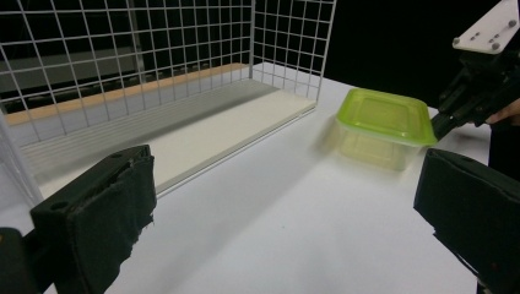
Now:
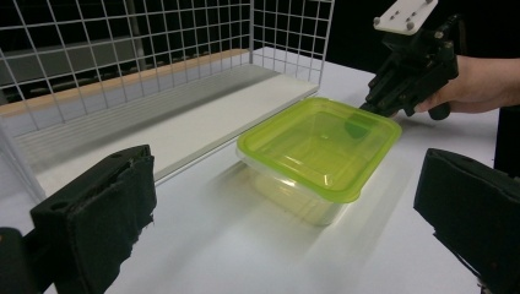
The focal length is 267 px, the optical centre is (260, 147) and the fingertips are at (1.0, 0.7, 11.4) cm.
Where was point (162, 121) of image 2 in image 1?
[163, 135]
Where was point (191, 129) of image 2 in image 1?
[192, 142]
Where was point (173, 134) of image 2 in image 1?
[174, 147]
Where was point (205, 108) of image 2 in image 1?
[205, 122]
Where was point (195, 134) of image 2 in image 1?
[196, 147]
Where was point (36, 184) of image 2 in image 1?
[38, 195]
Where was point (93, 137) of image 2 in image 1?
[94, 150]
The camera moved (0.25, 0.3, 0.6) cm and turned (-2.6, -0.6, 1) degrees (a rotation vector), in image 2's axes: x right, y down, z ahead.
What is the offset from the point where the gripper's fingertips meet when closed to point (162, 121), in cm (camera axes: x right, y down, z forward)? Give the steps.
Same point in image 1: (163, 135)
Lens distortion: small
Without the rotation = (163, 135) rotated by (2.6, 0.6, -1) degrees = (166, 125)
Disparity in x = 166 − 162 = 4 px, too small to triangulate
Depth ≈ 32.4 cm
Right of the camera = (x − centre x) × depth / focal length = (162 − 260) × 32.4 / 267 = -11.9 cm
Down from the camera = (y − centre y) × depth / focal length = (121 − 147) × 32.4 / 267 = -3.2 cm
From the fingertips = (right, down, depth) − fingertips = (-11.9, -3.2, 32.4) − (1.0, 0.7, 11.4) = (-12.9, -3.9, 21.0) cm
Between the fingers? no
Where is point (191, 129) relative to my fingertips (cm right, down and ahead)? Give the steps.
Same point in image 1: (192, 142)
Lens distortion: small
Without the rotation = (192, 142) rotated by (2.6, 0.6, -1) degrees = (195, 131)
Disparity in x = 195 − 191 = 4 px, too small to triangulate
Depth ≈ 31.4 cm
Right of the camera = (x − centre x) × depth / focal length = (191 − 260) × 31.4 / 267 = -8.1 cm
Down from the camera = (y − centre y) × depth / focal length = (129 − 147) × 31.4 / 267 = -2.1 cm
From the fingertips = (right, down, depth) − fingertips = (-8.1, -2.1, 31.4) − (1.0, 0.7, 11.4) = (-9.1, -2.8, 20.0) cm
Between the fingers? no
